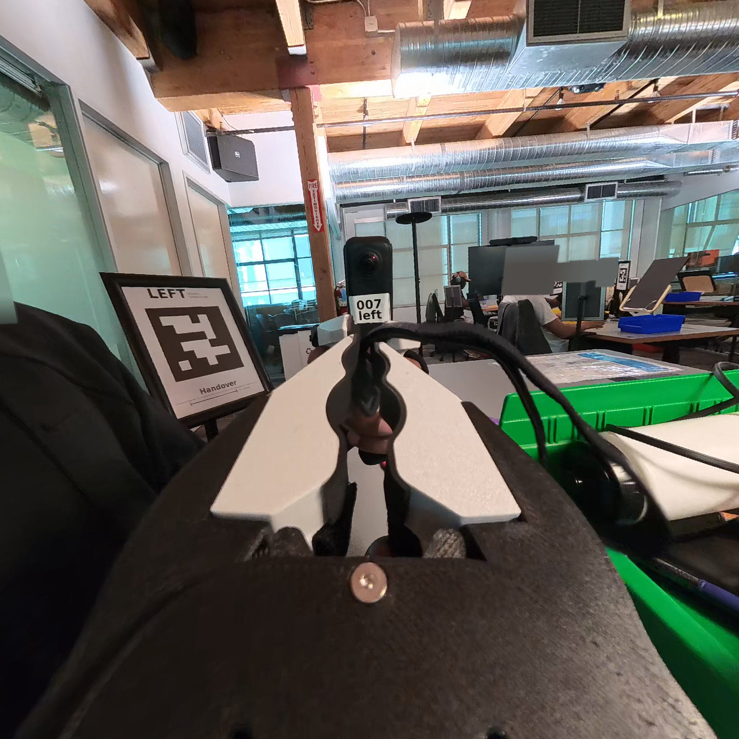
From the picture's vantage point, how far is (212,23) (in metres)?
2.49

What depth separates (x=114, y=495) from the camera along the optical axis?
0.785 feet

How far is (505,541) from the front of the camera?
0.06 m

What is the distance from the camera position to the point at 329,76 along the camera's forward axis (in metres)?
2.62

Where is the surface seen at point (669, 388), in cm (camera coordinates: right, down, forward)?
(28.3, 1.8, 29.2)

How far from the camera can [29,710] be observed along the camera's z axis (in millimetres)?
152

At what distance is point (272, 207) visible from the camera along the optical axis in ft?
14.62

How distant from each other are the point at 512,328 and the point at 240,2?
3268mm

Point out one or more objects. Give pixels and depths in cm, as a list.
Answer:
- strap (500, 360): 13.5 cm
- green bin (600, 403): 29.0 cm

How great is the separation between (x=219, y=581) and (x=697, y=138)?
22.132 ft

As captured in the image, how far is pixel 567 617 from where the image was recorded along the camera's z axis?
0.05 meters

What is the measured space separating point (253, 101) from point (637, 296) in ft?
12.25

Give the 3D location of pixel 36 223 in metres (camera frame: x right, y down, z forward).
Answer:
(-1.878, -0.822, 1.750)

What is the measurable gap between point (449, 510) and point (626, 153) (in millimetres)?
6265

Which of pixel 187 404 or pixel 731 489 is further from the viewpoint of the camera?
pixel 187 404

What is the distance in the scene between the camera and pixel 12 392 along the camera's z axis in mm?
218

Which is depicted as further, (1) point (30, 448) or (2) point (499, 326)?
(2) point (499, 326)
